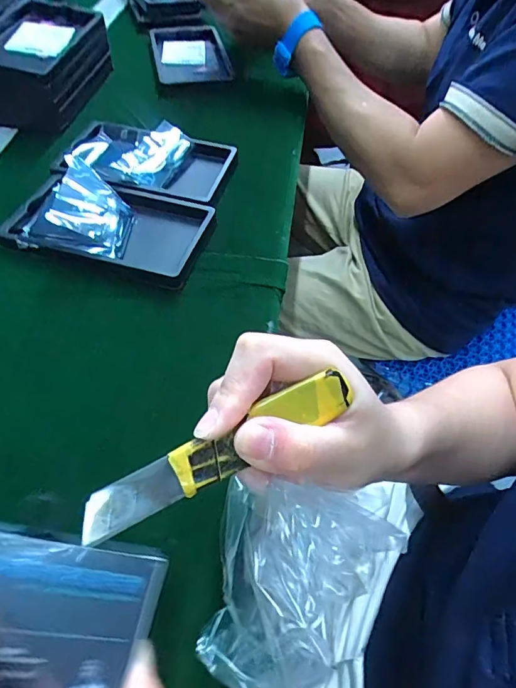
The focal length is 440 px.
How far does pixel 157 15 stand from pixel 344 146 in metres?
0.36

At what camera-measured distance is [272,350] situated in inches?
6.73

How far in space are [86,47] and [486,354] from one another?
71.2cm

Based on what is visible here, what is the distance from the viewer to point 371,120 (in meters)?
0.44

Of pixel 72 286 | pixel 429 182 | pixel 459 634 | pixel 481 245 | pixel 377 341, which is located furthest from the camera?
pixel 377 341

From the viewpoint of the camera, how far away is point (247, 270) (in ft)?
1.18

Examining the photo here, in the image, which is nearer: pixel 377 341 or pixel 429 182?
pixel 429 182

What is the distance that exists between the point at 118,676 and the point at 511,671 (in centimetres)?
19.4

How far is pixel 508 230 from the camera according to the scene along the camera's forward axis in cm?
54.1

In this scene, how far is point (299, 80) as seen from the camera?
0.51 metres

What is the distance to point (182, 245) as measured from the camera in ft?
1.20

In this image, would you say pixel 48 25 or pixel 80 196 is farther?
pixel 48 25

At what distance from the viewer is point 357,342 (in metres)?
0.70

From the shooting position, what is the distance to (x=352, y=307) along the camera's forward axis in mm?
667

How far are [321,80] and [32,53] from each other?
298 millimetres

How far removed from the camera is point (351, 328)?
684 mm

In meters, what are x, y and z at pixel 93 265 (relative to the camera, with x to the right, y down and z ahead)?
(-0.129, -0.062, 0.345)

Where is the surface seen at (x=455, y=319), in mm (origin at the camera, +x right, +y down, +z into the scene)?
(297, -36, 662)

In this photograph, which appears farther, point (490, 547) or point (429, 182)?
point (429, 182)

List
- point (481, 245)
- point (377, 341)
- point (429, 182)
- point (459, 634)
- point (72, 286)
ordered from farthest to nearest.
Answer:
point (377, 341) > point (481, 245) > point (429, 182) > point (72, 286) > point (459, 634)

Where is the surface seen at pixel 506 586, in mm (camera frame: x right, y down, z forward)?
(138, 135, 244)

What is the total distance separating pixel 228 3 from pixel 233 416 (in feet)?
1.65

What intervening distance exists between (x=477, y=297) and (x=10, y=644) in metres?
0.65
